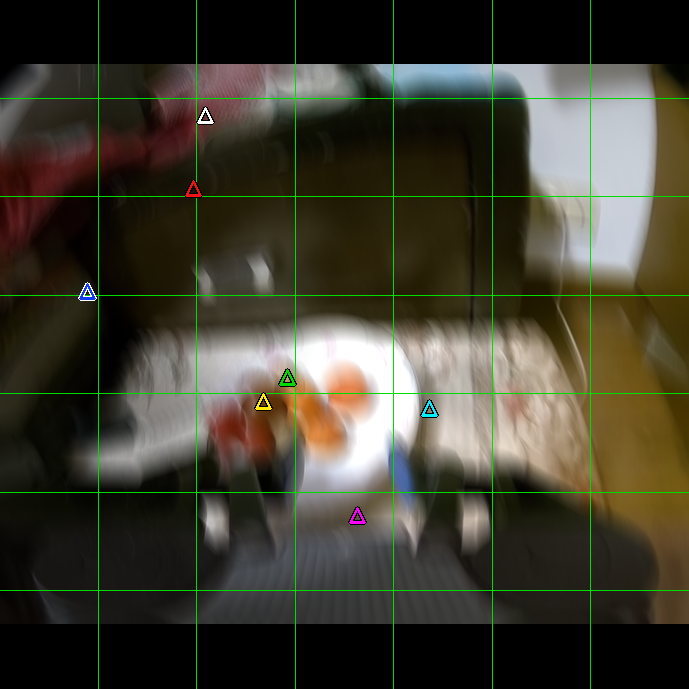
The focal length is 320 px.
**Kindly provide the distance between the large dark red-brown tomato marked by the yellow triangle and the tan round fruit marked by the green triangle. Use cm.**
3.6 centimeters

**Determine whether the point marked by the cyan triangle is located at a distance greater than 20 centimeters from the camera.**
yes

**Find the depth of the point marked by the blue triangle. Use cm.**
35.1 centimeters

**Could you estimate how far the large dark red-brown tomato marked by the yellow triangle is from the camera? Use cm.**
25.0 centimeters

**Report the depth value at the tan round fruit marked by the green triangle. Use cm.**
27.8 centimeters

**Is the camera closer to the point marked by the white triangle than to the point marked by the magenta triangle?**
no

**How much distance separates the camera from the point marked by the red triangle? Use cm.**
23.4 centimeters

